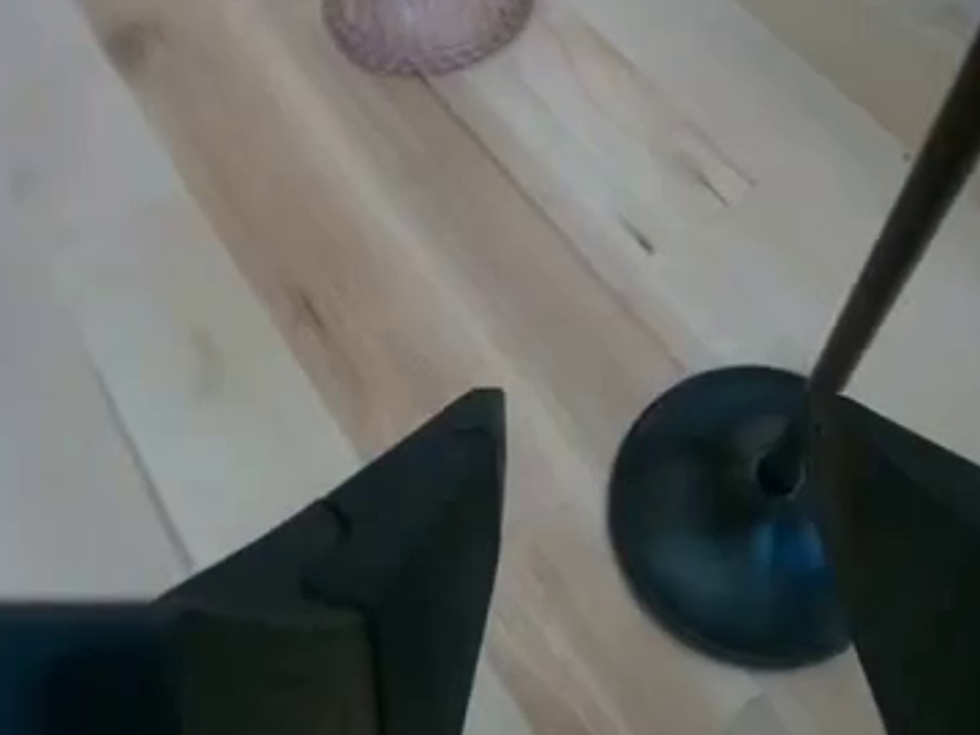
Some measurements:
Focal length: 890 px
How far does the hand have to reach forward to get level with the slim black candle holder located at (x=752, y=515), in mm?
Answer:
68
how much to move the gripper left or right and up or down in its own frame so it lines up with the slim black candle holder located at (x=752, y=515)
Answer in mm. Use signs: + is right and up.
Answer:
(27, -61)
